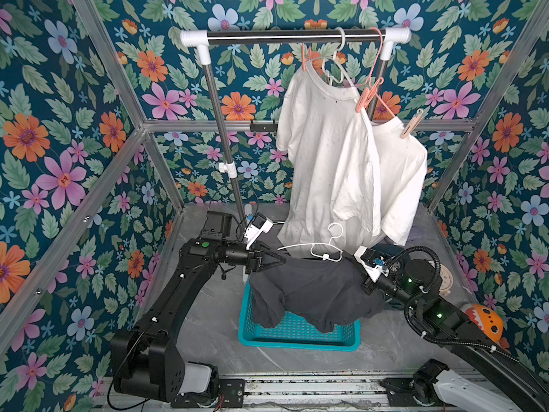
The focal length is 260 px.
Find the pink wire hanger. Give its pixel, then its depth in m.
(376, 85), 0.536 m
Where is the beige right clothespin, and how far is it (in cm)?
(416, 118), 56.8 cm
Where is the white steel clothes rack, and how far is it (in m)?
(227, 170), 0.778 m
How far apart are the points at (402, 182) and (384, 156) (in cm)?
8.0
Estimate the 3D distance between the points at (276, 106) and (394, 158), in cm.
46.6
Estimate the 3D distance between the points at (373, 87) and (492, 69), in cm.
58.0
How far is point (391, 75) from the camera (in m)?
0.83
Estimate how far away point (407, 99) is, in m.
0.89
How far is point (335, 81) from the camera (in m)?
0.61
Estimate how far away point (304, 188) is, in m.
0.93
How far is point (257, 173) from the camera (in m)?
1.13
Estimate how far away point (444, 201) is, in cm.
117.9
